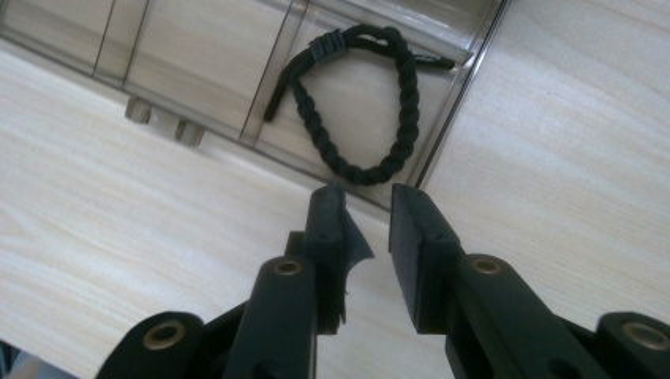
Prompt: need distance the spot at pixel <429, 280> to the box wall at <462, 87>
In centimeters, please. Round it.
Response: 10

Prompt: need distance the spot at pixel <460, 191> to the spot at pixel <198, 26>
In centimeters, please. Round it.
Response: 14

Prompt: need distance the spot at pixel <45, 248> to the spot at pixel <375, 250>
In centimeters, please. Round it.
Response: 17

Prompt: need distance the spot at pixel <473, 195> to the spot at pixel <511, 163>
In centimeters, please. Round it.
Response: 2

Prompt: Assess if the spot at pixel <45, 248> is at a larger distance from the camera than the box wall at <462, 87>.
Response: yep

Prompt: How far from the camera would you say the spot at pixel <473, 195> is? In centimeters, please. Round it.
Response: 15

